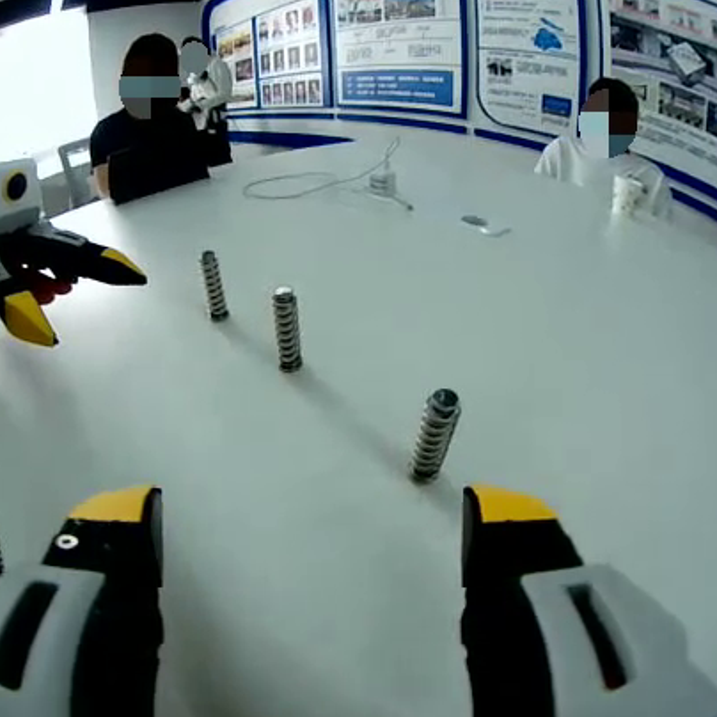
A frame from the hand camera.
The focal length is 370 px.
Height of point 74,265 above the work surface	3 in.
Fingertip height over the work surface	2 in.
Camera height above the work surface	7 in.
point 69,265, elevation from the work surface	3 in.
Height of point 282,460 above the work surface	0 in.
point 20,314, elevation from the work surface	3 in.
